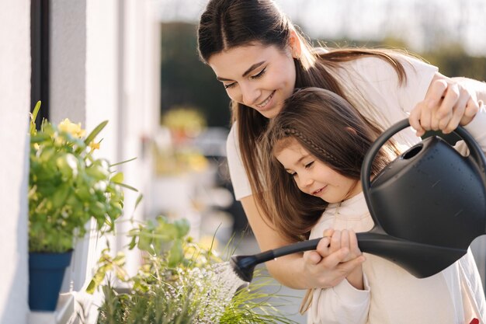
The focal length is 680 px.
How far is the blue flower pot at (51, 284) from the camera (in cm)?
114.0
